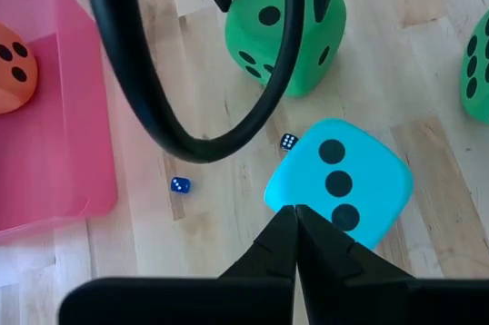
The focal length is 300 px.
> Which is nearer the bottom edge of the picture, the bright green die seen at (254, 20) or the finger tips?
the finger tips
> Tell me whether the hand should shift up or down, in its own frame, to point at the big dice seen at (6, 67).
up
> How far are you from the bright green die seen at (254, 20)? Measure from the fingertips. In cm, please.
17.2 centimetres
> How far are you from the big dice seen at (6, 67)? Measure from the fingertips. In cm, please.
36.4 centimetres
